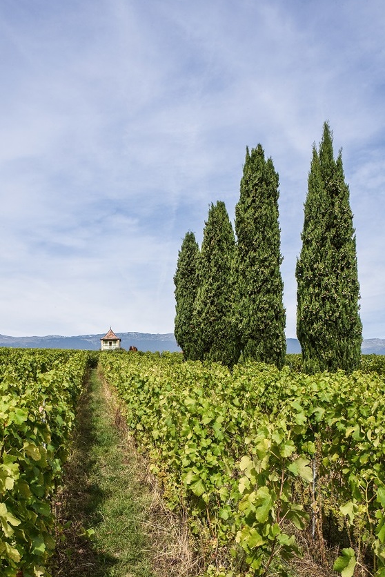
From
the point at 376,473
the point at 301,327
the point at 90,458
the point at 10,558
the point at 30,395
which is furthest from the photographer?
the point at 301,327

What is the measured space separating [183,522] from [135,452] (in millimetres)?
3321

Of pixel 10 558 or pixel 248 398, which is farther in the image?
pixel 248 398

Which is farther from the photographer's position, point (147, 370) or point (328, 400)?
point (147, 370)

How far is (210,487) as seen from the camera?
357 centimetres

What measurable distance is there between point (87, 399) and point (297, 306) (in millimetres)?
8828

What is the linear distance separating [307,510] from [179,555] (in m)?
1.78

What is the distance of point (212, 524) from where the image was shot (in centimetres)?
360

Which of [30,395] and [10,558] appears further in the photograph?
[30,395]

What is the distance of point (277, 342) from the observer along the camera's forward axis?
45.6ft

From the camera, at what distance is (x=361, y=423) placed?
3.67 m

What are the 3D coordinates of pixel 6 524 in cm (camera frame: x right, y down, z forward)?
(-108, 137, 225)

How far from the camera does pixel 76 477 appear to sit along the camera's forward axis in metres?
6.50

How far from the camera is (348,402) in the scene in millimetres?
4154

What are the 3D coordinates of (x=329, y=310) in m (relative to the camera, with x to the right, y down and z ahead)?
(4.36, 0.69, 12.38)

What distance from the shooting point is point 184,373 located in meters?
8.46

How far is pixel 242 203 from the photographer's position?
15.2 m

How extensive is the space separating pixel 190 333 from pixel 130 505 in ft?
50.7

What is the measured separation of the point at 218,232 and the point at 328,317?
8.41 m

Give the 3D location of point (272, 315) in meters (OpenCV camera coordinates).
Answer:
(2.88, 0.98, 13.95)

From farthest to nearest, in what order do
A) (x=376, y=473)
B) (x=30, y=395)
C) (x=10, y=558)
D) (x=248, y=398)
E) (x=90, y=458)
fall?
(x=90, y=458) > (x=248, y=398) > (x=30, y=395) > (x=376, y=473) > (x=10, y=558)

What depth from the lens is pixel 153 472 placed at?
5037mm

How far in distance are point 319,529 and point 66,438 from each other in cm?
350
